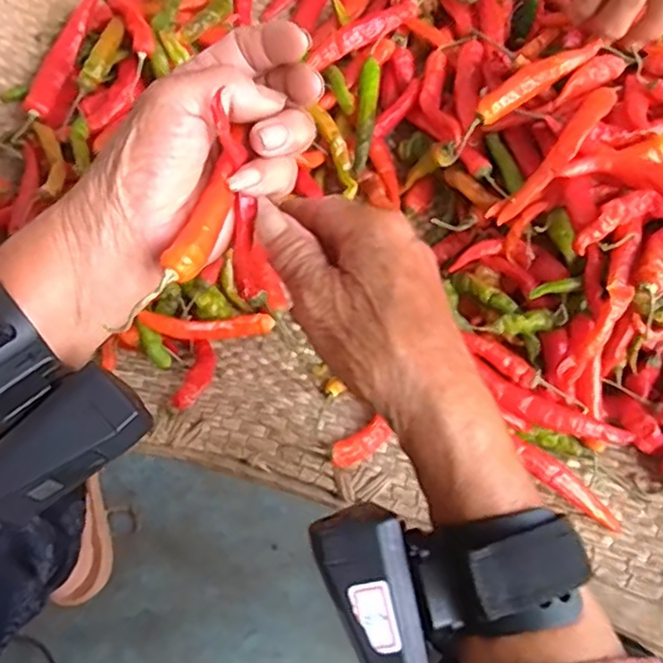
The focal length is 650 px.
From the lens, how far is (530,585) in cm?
20.6

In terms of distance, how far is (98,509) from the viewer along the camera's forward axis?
26.59 inches

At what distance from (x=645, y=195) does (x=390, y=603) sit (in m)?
0.259

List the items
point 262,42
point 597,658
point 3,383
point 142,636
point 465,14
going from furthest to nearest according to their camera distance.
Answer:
point 142,636 > point 465,14 > point 262,42 > point 3,383 > point 597,658

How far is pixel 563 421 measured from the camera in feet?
1.231

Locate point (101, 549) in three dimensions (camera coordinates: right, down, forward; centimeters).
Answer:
(-23.4, 22.2, 66.8)

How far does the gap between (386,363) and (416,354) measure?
0.037 ft

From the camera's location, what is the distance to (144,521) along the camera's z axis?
707 millimetres

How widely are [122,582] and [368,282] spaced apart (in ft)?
1.886

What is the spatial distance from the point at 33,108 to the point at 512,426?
36.8 cm

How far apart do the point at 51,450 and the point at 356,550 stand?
12.1cm

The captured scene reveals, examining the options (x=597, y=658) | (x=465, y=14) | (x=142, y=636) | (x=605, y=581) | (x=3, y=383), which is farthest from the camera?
(x=142, y=636)

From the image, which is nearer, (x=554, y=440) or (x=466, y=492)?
(x=466, y=492)

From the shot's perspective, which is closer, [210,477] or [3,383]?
[3,383]

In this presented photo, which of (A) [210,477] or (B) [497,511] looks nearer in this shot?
(B) [497,511]

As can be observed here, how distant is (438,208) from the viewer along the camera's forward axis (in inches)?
18.21

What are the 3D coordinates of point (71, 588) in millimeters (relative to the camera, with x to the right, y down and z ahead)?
(-259, 255, 653)

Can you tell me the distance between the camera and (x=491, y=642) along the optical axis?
22.0 cm

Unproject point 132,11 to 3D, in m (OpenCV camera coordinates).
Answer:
(-0.131, -0.211, 0.424)

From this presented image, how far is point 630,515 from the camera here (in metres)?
0.391

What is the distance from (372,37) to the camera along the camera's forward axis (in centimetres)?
45.5

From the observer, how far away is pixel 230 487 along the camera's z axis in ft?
2.388

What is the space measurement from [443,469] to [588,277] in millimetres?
199
